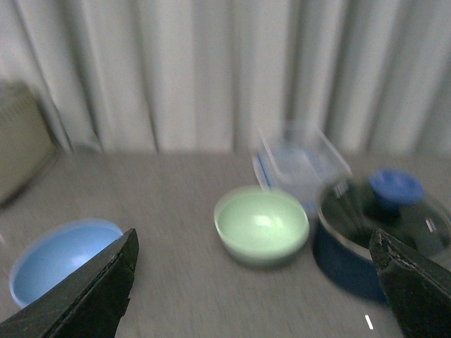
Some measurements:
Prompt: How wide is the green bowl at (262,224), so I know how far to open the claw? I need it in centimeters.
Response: 13.4 centimeters

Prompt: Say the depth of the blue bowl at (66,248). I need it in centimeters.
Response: 40.7 centimeters

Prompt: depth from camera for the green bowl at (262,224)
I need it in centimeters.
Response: 44.8 centimeters

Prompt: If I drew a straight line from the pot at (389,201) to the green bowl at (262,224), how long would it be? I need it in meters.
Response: 0.184 meters

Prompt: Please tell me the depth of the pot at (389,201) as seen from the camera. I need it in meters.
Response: 0.344 meters

